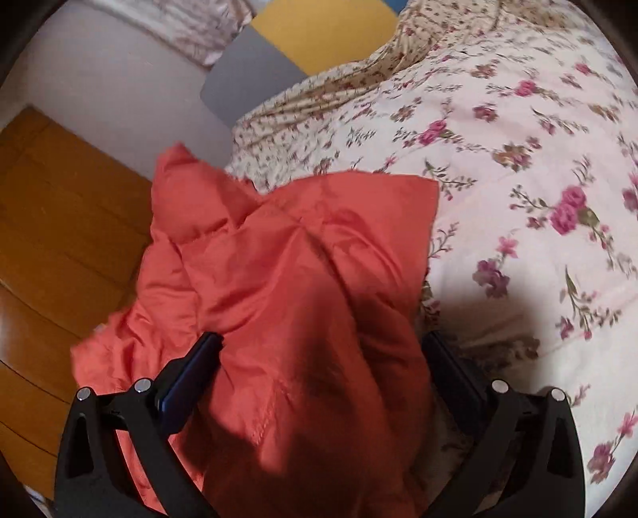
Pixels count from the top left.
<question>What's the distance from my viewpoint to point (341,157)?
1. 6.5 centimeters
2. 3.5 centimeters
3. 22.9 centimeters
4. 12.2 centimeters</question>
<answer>3</answer>
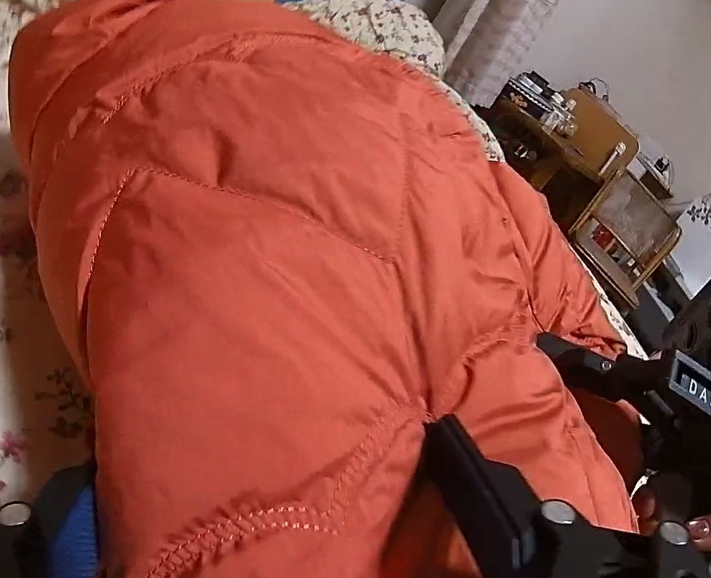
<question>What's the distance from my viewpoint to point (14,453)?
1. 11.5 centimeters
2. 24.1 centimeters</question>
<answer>1</answer>
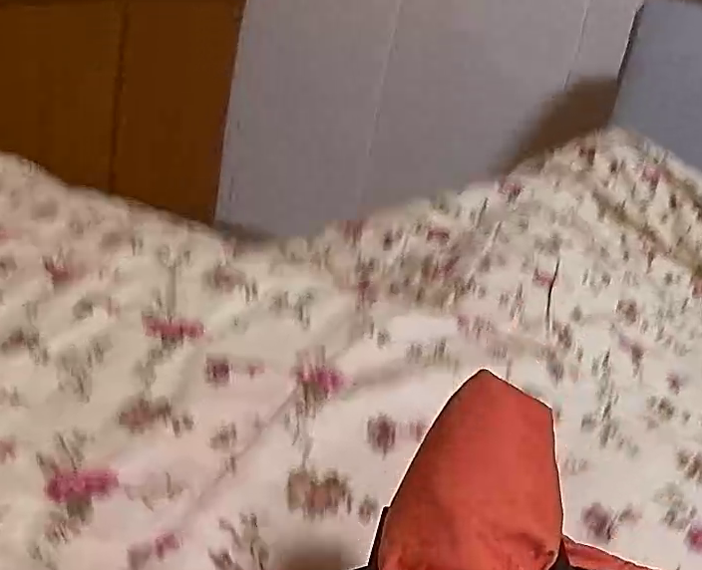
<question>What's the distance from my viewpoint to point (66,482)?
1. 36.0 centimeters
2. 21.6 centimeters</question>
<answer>2</answer>
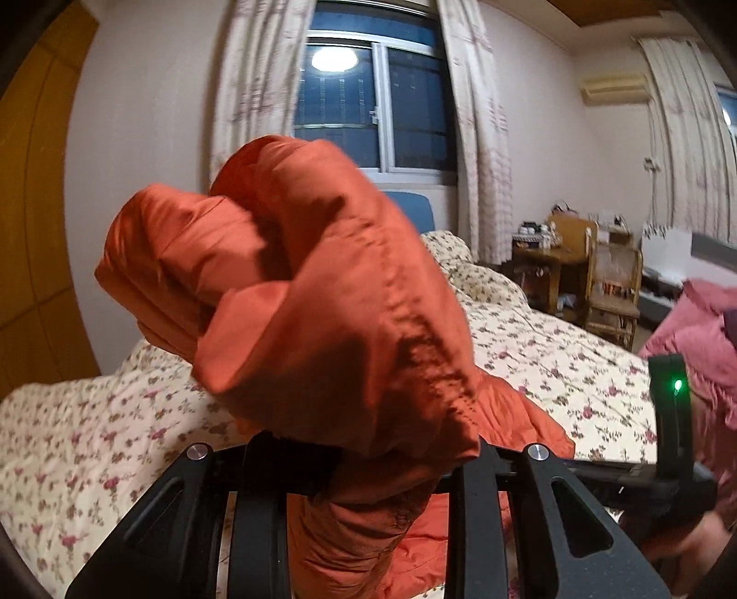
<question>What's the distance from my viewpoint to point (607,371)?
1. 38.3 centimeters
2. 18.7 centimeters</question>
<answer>1</answer>
